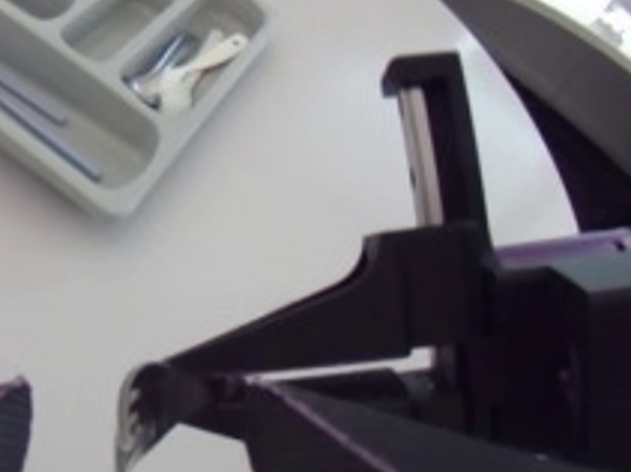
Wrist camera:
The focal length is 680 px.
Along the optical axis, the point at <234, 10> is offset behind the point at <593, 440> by forty-six centimetres.
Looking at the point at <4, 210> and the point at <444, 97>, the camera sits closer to the point at <444, 97>.
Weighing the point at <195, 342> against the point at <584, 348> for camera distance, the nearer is the point at <584, 348>.
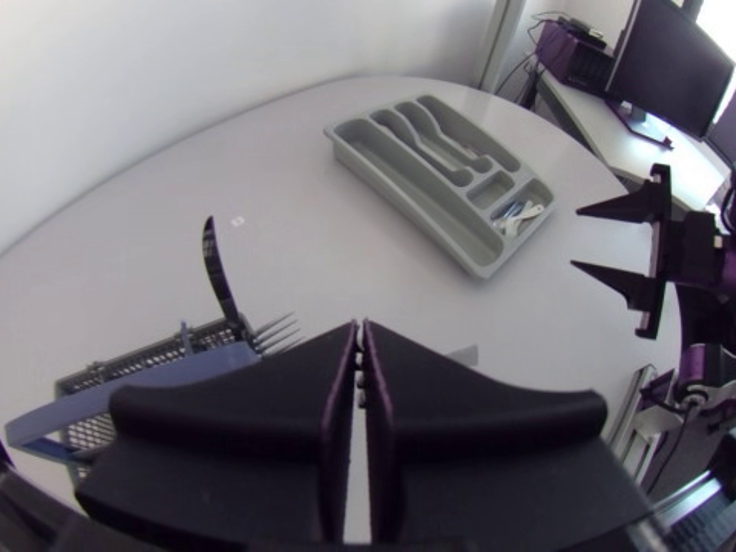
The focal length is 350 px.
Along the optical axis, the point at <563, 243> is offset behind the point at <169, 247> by eleven centimetres.
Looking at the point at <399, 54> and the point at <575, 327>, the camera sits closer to the point at <575, 327>.
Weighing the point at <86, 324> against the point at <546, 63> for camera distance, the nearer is the point at <86, 324>.
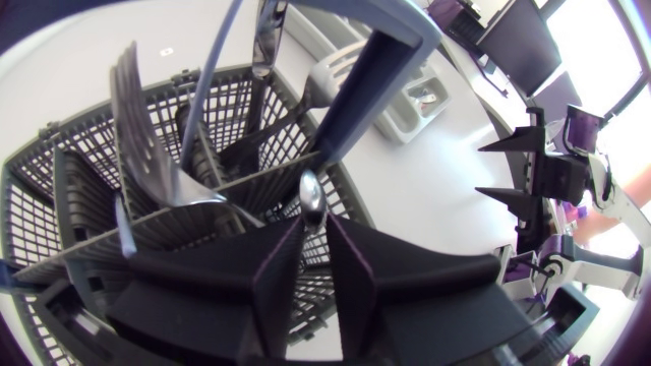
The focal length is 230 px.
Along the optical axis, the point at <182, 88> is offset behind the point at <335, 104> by two centimetres.
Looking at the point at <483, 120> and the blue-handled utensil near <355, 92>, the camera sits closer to the blue-handled utensil near <355, 92>.
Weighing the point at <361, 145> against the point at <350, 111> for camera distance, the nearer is the point at <350, 111>.
